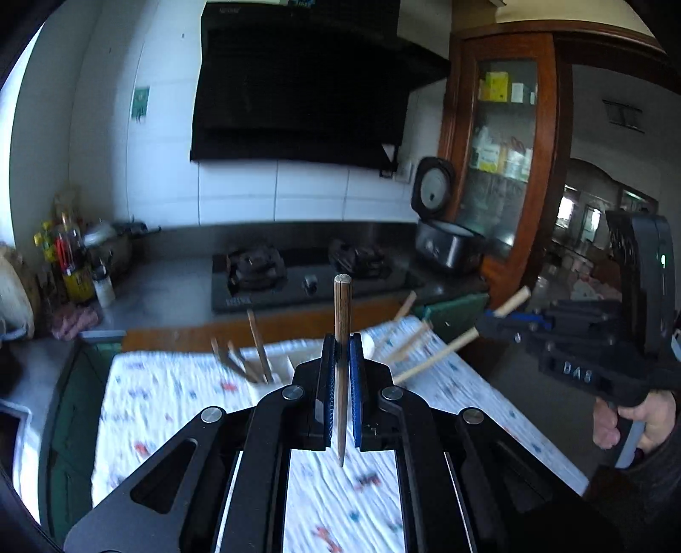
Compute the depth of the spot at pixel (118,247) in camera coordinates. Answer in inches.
27 inches.
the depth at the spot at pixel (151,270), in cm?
80 centimetres.
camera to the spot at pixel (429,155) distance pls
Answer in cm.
128 centimetres.
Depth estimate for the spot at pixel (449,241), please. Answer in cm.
104 centimetres.
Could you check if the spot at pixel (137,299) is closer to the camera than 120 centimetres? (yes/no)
Yes.
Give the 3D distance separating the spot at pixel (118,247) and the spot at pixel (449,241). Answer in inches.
51 inches.
